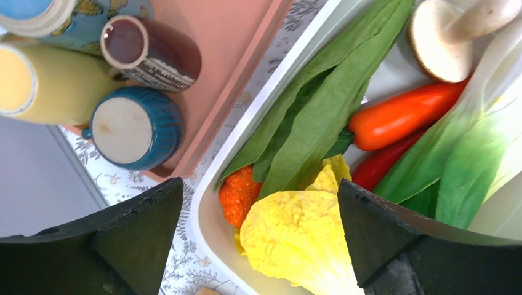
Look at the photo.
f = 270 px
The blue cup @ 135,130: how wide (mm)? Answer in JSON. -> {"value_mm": 81}
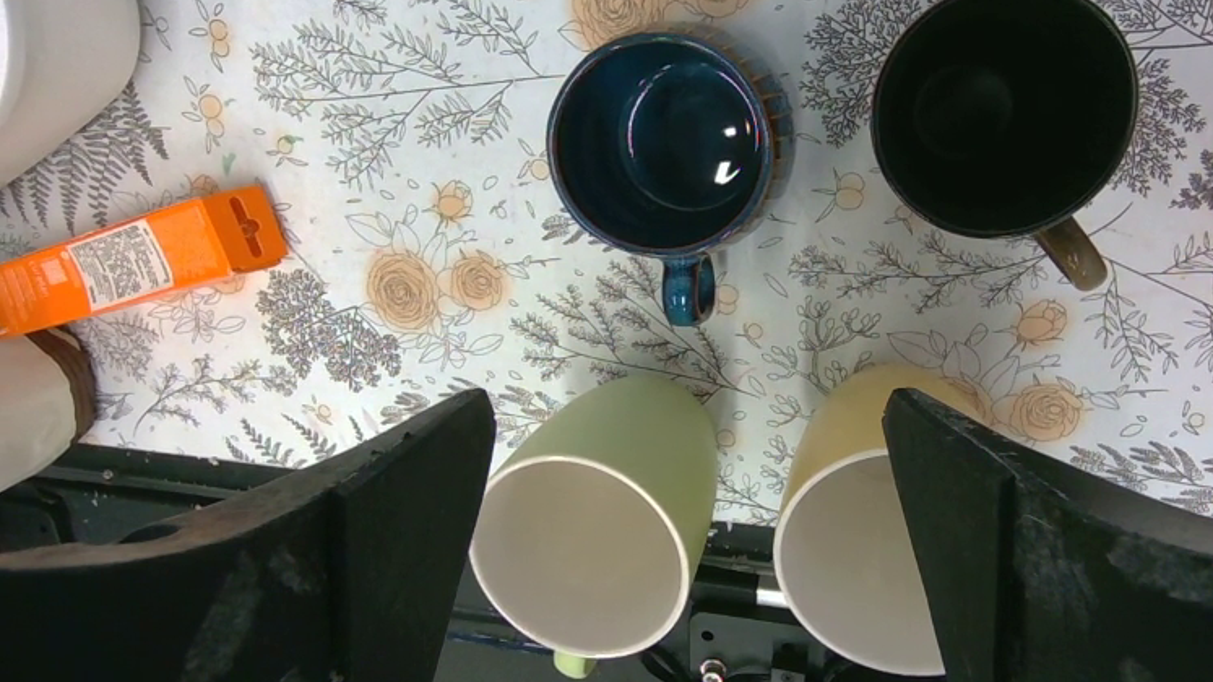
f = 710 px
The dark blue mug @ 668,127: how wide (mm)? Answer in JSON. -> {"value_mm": 80}
